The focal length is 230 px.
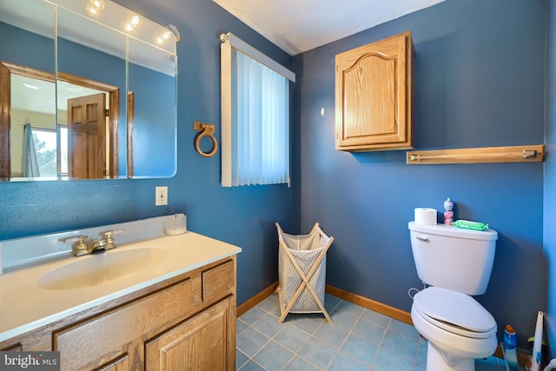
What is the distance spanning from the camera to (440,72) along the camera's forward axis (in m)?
1.63

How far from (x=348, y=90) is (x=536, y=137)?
1.16 meters

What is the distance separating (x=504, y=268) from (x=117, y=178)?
2.39 metres

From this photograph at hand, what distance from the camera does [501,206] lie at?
57.4 inches

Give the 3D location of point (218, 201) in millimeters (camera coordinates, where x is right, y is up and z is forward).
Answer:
(-443, -117, 1683)

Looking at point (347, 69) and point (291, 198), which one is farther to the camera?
point (291, 198)

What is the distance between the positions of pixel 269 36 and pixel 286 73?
1.16ft

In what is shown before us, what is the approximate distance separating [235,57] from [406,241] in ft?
6.31

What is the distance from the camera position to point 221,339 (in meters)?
1.04

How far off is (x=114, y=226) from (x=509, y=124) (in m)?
2.37

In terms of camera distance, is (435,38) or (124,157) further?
(435,38)

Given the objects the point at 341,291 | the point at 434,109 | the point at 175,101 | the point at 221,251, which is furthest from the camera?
the point at 341,291

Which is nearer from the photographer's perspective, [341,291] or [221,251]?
[221,251]

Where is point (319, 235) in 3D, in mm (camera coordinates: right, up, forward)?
(389, -475, 2129)

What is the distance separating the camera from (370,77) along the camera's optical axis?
1.63m

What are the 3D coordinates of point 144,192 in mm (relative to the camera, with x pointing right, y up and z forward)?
(-763, -40, 1292)

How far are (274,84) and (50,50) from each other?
1.46m

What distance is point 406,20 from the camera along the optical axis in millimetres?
1751

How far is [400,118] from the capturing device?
153 centimetres

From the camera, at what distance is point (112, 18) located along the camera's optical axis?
1.15m

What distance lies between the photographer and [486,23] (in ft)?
4.84

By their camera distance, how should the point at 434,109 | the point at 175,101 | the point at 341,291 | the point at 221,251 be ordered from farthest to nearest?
the point at 341,291 > the point at 434,109 > the point at 175,101 > the point at 221,251

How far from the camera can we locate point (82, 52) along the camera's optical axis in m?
1.08
